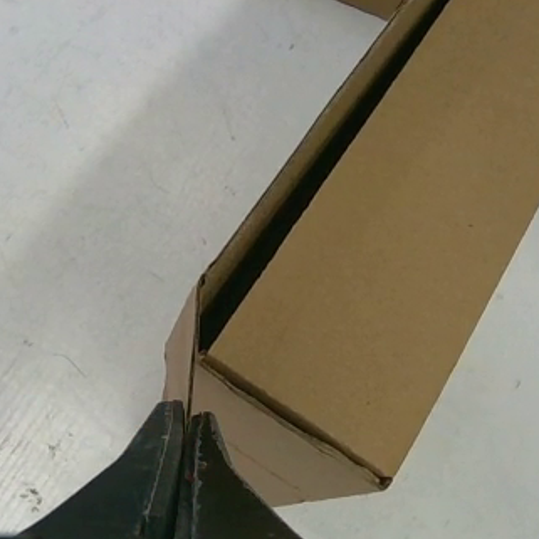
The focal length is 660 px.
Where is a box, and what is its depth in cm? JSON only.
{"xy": [321, 336], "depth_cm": 17.4}
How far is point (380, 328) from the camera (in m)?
0.18
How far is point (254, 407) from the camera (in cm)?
17.1
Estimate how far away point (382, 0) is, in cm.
42.8
